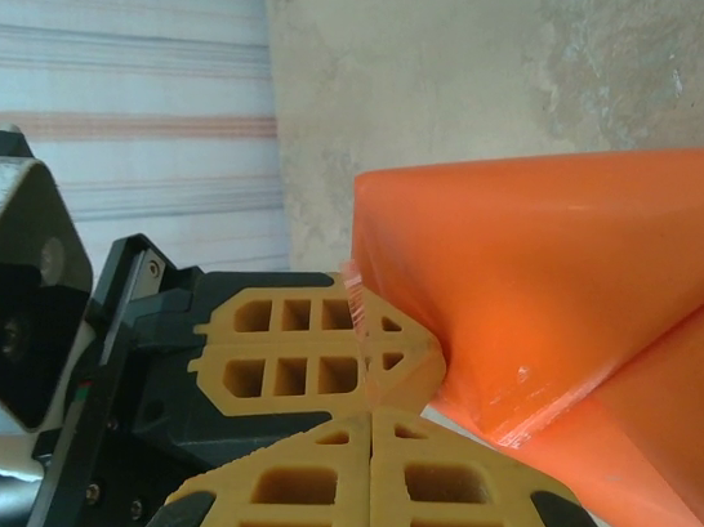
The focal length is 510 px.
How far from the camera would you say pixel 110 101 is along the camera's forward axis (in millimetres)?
661

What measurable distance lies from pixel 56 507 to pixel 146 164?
2.079 ft

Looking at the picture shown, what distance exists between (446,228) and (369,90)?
14.52 inches

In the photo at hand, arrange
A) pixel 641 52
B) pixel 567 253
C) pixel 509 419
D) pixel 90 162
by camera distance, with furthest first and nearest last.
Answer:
pixel 90 162
pixel 641 52
pixel 509 419
pixel 567 253

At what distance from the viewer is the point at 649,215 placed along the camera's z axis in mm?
83

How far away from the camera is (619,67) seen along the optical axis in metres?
0.24

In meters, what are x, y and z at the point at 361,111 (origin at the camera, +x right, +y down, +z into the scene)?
(0.010, -0.147, 0.487)

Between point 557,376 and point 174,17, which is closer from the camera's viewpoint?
point 557,376

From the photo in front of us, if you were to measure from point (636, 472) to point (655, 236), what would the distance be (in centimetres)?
4.5

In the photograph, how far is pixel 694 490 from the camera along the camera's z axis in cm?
8.2

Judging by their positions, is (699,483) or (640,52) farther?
(640,52)

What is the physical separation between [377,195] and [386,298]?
0.03 meters

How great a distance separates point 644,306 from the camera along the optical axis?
8.5 centimetres

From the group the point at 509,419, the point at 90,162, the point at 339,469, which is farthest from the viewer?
the point at 90,162

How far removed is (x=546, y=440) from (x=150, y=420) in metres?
0.10

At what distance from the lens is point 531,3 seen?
285 millimetres

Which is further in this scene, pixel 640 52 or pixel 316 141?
pixel 316 141

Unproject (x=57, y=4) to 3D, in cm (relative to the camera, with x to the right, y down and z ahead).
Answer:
(-36.3, -32.0, 62.9)

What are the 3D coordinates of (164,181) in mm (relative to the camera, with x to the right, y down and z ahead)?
(-253, -112, 693)

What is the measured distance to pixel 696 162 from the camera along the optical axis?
0.08m

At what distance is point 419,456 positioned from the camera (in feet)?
0.24

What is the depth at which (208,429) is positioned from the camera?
12.1 cm

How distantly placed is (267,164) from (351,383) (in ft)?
2.12
